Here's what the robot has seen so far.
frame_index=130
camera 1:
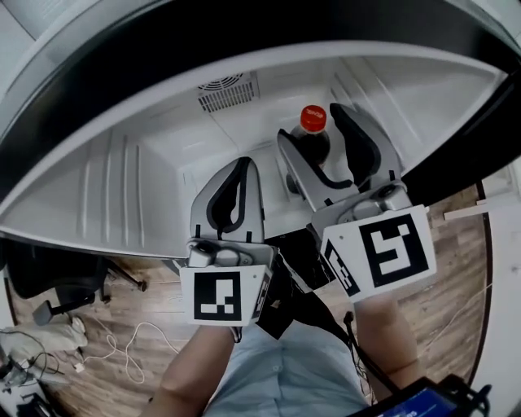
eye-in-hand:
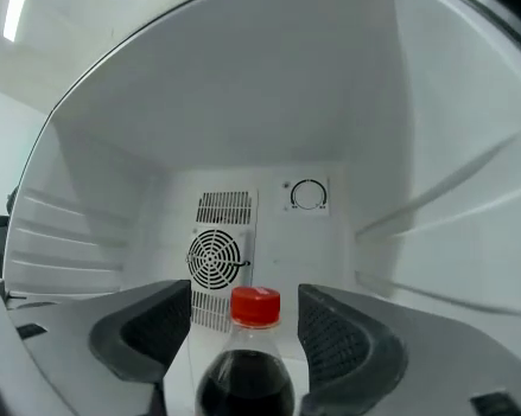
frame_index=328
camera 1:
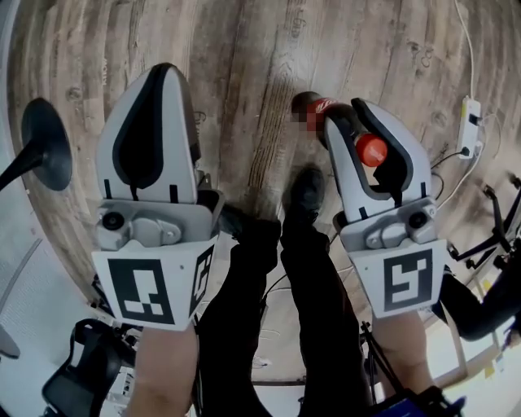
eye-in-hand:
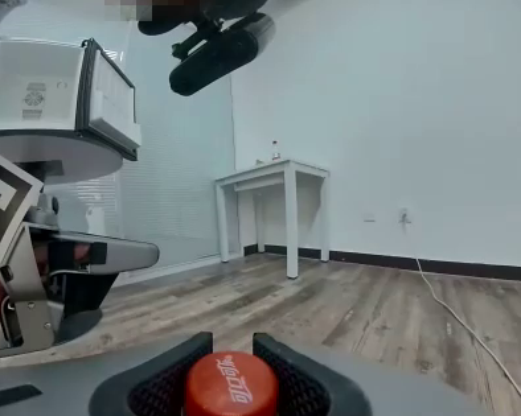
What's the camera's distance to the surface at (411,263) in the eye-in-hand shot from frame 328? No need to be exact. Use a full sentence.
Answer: Along the camera's viewing axis, the surface at (411,263) in the eye-in-hand shot from frame 328 is 123 cm out.
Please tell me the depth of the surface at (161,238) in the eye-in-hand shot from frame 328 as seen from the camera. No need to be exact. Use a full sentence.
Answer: The surface at (161,238) in the eye-in-hand shot from frame 328 has a depth from the camera of 138 cm.
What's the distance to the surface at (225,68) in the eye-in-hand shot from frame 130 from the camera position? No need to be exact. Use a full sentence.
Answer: From where the picture was taken, the surface at (225,68) in the eye-in-hand shot from frame 130 is about 11 cm away.
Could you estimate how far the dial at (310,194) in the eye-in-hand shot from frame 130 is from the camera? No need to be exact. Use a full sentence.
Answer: The dial at (310,194) in the eye-in-hand shot from frame 130 appears at a camera distance of 24 cm.
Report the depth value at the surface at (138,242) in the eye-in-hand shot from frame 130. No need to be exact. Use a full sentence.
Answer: The distance between the lens and the surface at (138,242) in the eye-in-hand shot from frame 130 is 28 cm.
